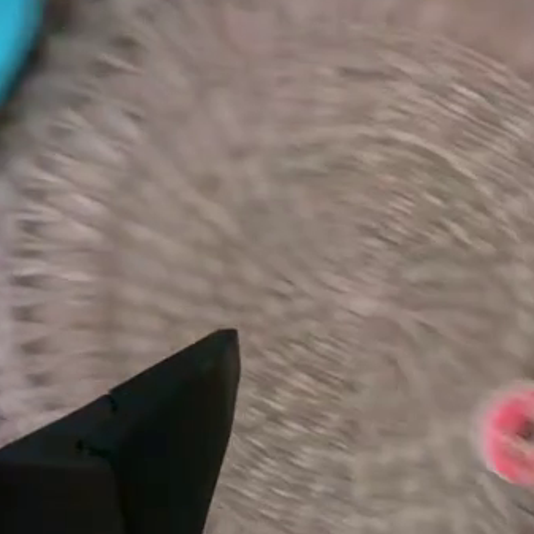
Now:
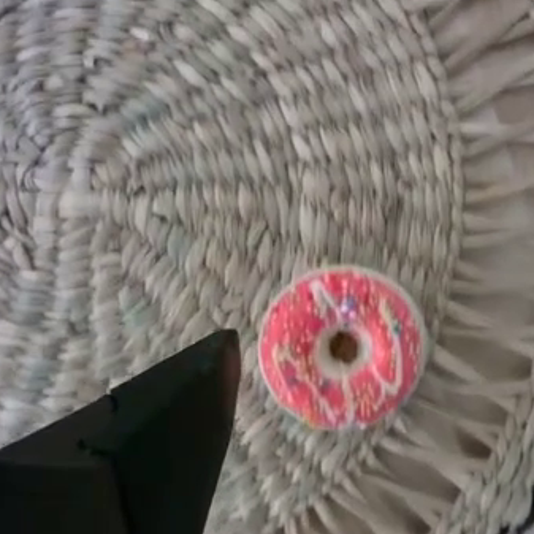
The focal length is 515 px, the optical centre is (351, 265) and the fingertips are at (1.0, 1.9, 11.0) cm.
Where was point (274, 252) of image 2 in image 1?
[499, 364]
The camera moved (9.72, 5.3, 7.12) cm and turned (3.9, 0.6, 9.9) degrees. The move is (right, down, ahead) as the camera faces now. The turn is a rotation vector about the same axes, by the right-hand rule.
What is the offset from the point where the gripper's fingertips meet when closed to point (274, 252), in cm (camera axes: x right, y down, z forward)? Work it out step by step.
Match in image 1: (499, 364)
Lens distortion: small
Without the rotation = (499, 364) rotated by (-3.9, -0.6, -9.9) degrees = (513, 373)
Parallax in x = 513 − 274 = 239 px
Pixels from centre = 513 − 351 = 162 px
Depth = (focal length × move right − pixels from centre × move ahead) / parallax = (515 × 9.72 − 162 × 7.12) / 239 = (5005.8 − 1153.44) / 239 = 3852.36 / 239 = 16.1 cm
Right of the camera = (x − centre x) × depth / focal length = (274 − 351) × 16.1 / 515 = -2.4 cm
Down from the camera = (y − centre y) × depth / focal length = (252 − 265) × 16.1 / 515 = -0.4 cm
Offset = (right, down, depth) − fingertips = (-2.4, -0.4, 16.1) − (1.0, 1.9, 11.0) = (-3.4, -2.3, 5.1) cm
Between the fingers? no
